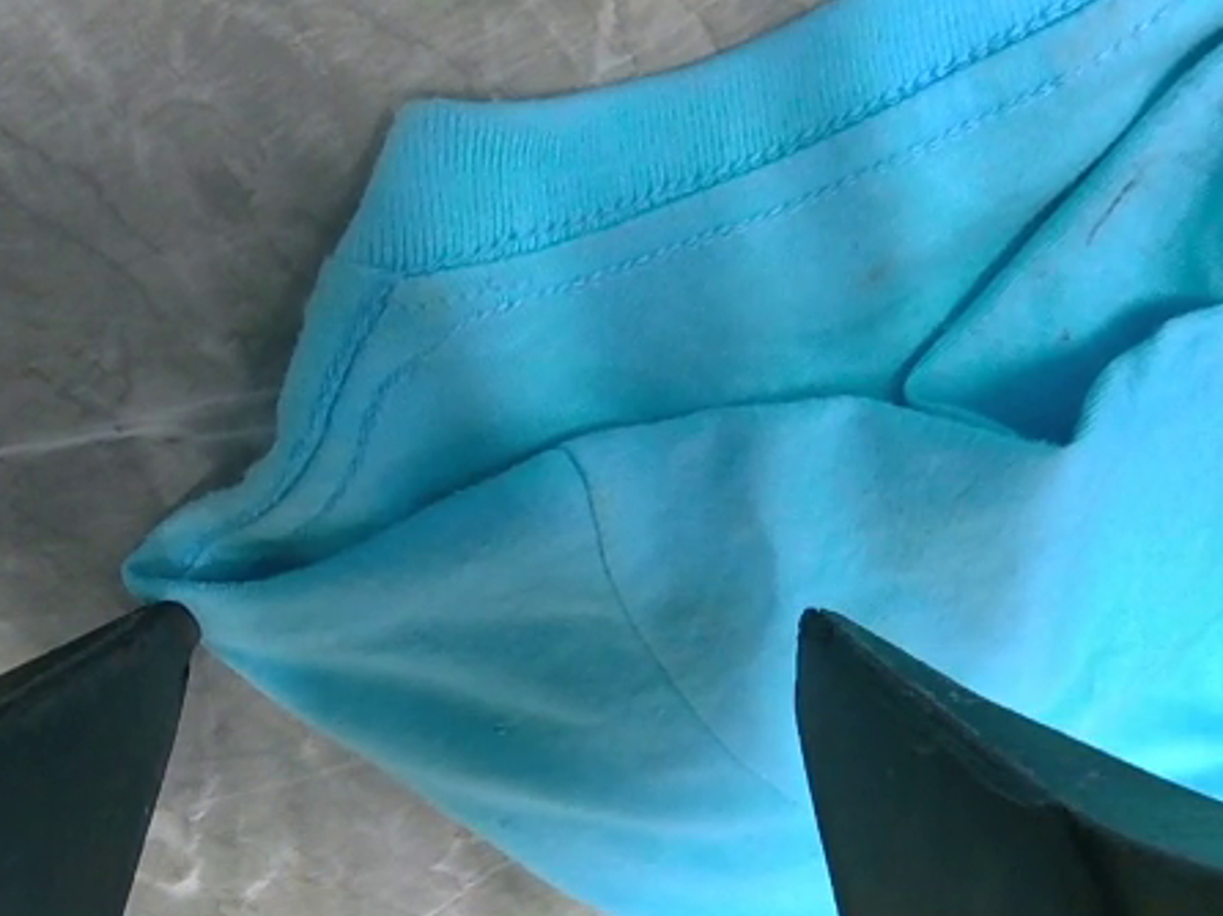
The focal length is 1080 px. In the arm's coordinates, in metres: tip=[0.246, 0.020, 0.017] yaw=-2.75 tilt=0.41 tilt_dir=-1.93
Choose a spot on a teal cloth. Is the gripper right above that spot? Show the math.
Teal cloth: pixel (958, 316)
Spot straight below the gripper: (472, 600)
Error right in the picture: about 0.070 m
Error up in the picture: about 0.037 m
Picture right, in the arm's axes = (cos(yaw), sin(yaw)) = (cos(-2.75), sin(-2.75)) = (-0.924, -0.382)
Picture up, in the arm's axes = (-sin(yaw), cos(yaw)) = (0.382, -0.924)
Move = error right * picture right + error up * picture up = 0.070 * (-0.924, -0.382) + 0.037 * (0.382, -0.924) = (-0.051, -0.061) m
Goal = tip + move = (0.246, 0.020) + (-0.051, -0.061) = (0.195, -0.041) m
Length of the move = sqrt((-0.051)^2 + (-0.061)^2) = 0.080 m
Lined up (within 0.02 m)? 0.080 >= 0.02, so no
